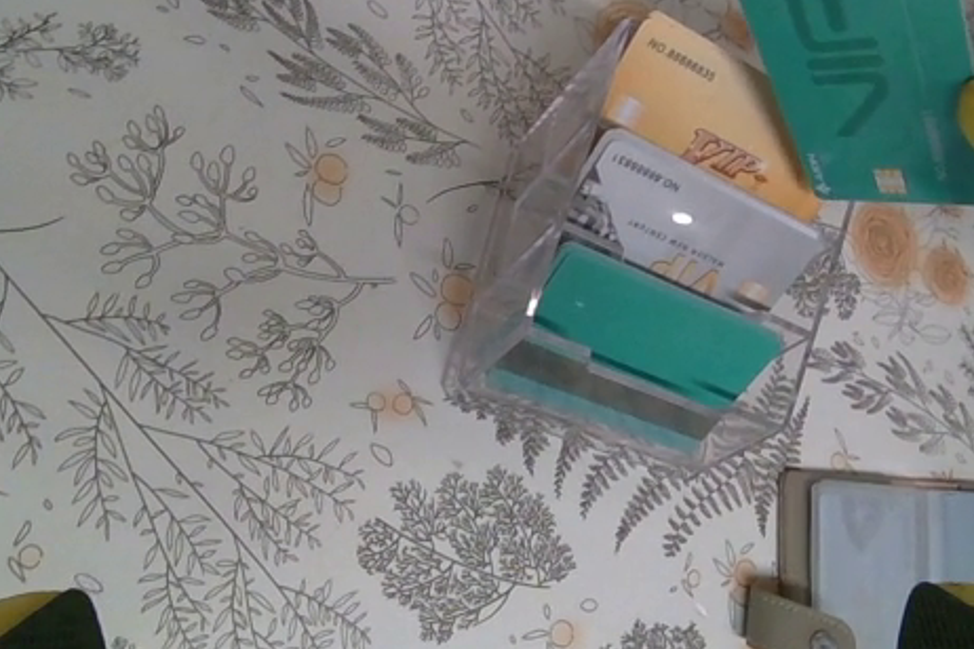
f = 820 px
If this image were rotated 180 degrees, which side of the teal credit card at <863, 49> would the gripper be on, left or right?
Right.
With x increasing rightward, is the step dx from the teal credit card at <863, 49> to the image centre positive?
No.
